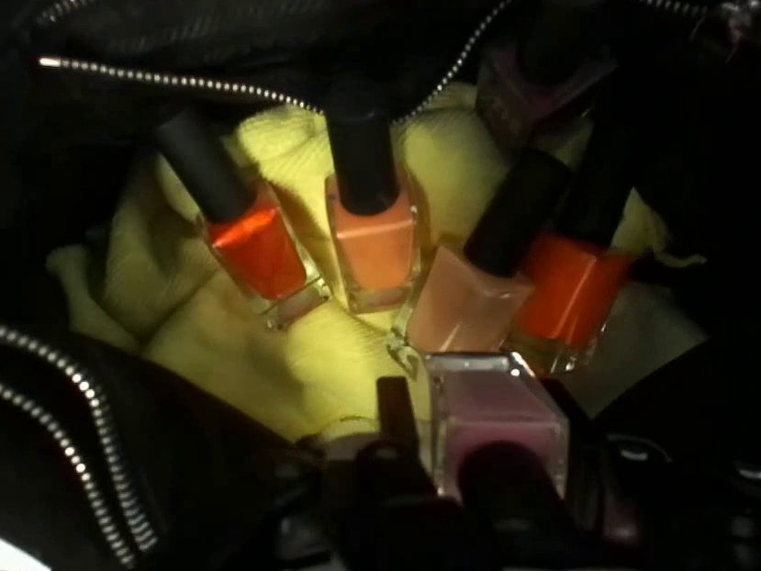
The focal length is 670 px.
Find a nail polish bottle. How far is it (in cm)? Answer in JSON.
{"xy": [253, 242], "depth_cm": 20.9}
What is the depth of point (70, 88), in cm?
17.0
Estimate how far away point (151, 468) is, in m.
0.155
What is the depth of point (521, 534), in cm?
10.6
